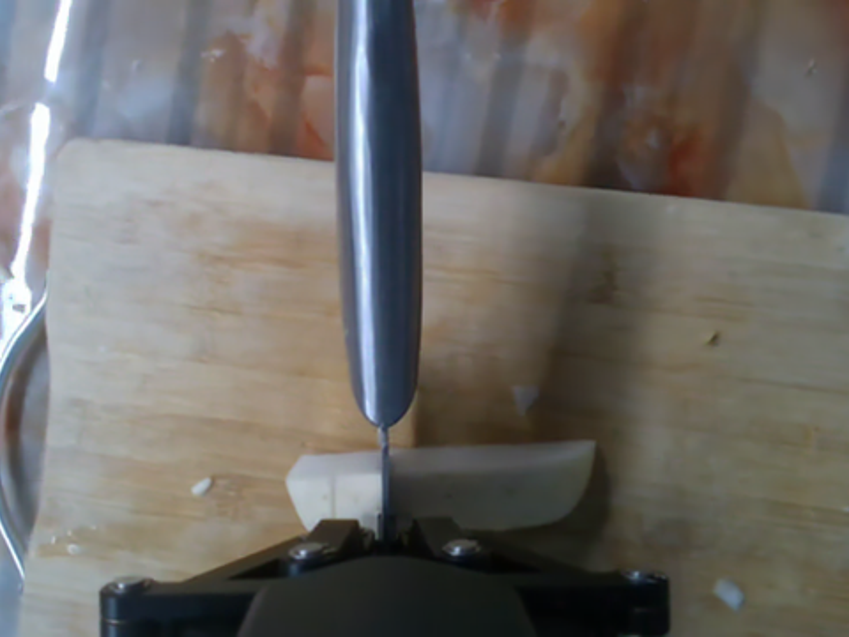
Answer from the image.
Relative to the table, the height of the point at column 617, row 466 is 0.7 inches.
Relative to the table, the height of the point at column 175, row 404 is 0.7 inches.
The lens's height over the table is 11.7 inches.
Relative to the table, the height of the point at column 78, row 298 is 0.7 inches.
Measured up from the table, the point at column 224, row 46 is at 0.0 inches.
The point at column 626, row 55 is 0.0 inches above the table.
